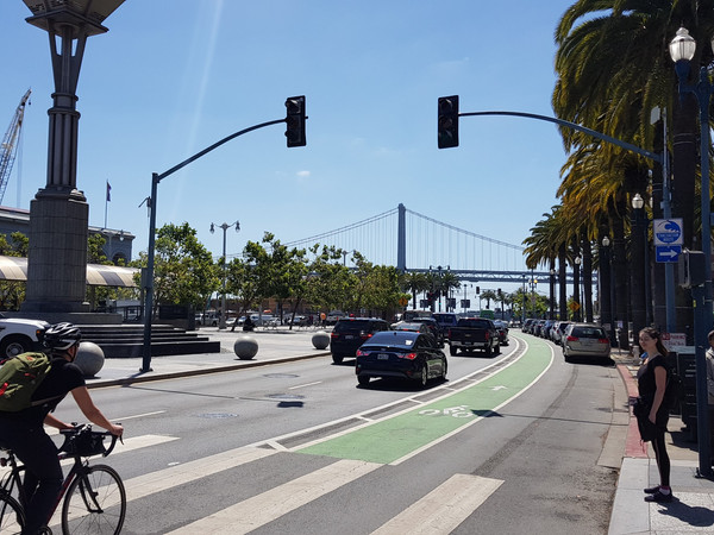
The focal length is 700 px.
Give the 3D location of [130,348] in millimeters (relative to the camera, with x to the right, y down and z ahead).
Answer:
(-8642, 3109, 26724)

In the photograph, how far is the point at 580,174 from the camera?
110 ft

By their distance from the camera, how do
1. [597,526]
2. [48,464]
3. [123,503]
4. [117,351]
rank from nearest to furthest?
[48,464] → [123,503] → [597,526] → [117,351]

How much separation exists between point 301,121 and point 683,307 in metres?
11.3

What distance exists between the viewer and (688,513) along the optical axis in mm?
6977

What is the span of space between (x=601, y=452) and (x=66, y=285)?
2383 cm

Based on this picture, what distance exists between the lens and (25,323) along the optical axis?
22.0 m

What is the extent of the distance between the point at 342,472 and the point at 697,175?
949 inches

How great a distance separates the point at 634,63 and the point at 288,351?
1977cm

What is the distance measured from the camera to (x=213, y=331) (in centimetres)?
6130

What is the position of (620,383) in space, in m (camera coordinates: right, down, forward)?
(8.40, 3.70, 22.49)

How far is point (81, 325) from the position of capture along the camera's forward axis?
27891mm

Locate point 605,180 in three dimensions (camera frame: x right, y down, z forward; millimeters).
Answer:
(10953, -3859, 31142)

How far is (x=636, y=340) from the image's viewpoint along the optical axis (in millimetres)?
30761

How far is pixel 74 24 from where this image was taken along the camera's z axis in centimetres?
2953

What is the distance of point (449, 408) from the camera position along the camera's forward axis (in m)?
15.2

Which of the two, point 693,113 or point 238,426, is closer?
point 238,426

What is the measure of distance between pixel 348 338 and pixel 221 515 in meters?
20.6

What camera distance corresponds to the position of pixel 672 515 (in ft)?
22.6

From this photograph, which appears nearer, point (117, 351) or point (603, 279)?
point (117, 351)

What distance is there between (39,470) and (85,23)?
29.0m

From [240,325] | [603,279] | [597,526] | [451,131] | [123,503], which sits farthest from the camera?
[240,325]

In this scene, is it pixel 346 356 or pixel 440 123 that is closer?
pixel 440 123
